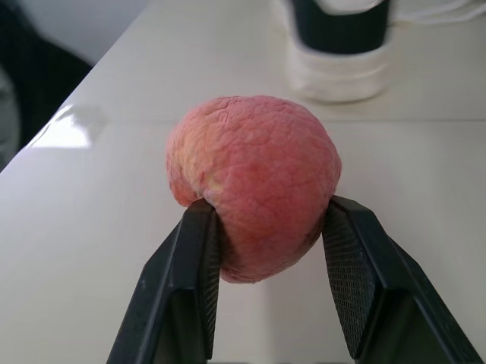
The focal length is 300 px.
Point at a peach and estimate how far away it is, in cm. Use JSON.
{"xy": [254, 183], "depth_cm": 7.8}
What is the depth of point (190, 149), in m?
0.09
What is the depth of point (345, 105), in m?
0.26
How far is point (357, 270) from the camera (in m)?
0.07
